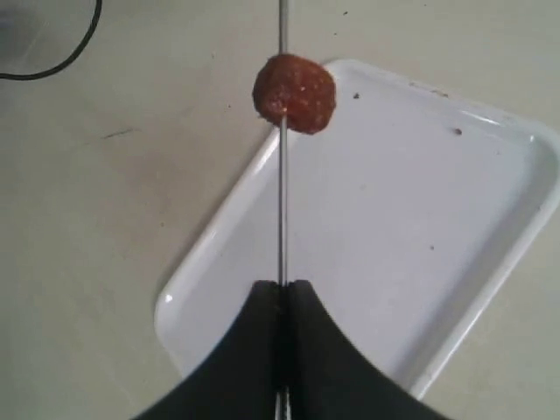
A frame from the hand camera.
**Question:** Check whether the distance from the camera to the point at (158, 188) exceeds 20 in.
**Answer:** no

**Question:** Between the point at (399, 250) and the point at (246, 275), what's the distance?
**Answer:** roughly 4.5 in

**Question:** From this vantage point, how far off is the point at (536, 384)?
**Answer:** roughly 8.2 in

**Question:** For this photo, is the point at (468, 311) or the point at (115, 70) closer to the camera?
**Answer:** the point at (468, 311)

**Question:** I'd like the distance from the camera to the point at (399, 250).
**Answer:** roughly 10.4 in

